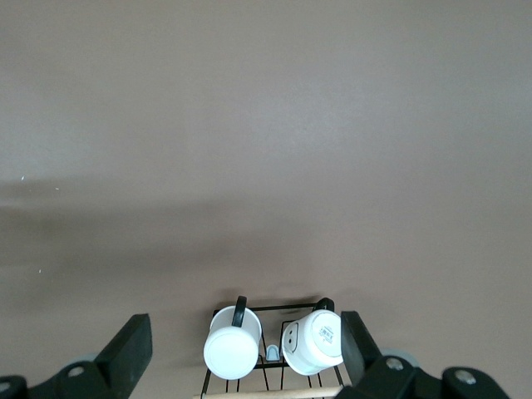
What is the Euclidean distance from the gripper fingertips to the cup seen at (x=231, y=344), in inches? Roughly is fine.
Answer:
15 in
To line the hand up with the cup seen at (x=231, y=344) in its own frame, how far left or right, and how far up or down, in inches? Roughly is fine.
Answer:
left by 2 in, down by 8 in
